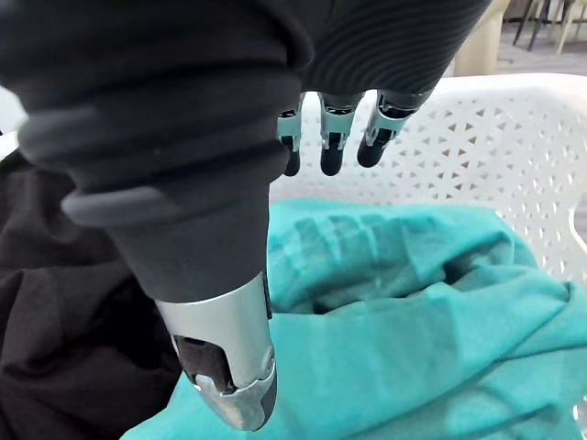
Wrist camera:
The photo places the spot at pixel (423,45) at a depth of 6.4 centimeters.
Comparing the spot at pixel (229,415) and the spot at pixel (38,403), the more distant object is the spot at pixel (38,403).
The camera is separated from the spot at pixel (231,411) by 7.3 centimeters.
